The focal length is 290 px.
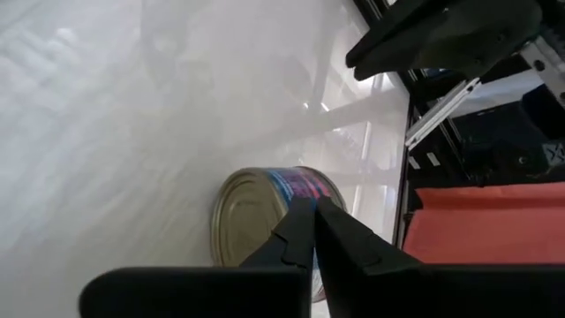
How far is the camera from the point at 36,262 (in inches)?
5.01

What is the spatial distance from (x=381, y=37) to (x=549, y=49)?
3.26 inches

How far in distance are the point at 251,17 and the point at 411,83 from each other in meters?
0.350

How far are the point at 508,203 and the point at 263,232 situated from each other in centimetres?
192.5

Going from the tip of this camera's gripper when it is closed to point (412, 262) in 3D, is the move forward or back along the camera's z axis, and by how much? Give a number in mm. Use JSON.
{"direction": "back", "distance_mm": 51}

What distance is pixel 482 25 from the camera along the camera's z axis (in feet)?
0.467

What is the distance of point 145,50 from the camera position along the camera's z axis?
0.589ft

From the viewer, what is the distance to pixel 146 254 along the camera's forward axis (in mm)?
160

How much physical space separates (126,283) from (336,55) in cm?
35.6

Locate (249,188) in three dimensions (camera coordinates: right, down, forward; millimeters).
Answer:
(-20, 15, 163)

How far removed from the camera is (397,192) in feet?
1.333

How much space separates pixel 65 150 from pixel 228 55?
134 millimetres

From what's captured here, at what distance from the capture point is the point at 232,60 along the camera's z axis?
22.9 cm

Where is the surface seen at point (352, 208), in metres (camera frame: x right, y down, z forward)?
(0.075, 0.051, 0.316)

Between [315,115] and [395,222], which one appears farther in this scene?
[395,222]

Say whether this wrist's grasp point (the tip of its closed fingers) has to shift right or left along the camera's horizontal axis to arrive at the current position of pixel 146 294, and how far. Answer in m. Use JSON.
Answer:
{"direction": "left", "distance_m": 0.028}

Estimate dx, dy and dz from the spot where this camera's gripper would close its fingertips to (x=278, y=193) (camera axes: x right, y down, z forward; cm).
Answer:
(-1.3, -0.3, 3.5)

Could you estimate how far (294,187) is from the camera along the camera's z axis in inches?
5.86

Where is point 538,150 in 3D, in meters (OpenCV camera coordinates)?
(0.456, -0.020, 0.507)

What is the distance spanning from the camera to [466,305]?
3.6cm

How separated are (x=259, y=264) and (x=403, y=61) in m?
0.148

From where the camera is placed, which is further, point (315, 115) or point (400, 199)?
point (400, 199)

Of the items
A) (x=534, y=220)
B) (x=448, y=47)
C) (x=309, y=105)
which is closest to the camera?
(x=448, y=47)

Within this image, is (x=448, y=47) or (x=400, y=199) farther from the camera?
(x=400, y=199)

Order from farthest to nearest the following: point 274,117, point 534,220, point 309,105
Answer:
1. point 534,220
2. point 309,105
3. point 274,117

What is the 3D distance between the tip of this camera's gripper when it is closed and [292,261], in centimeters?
5.0

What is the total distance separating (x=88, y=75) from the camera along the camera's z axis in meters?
0.155
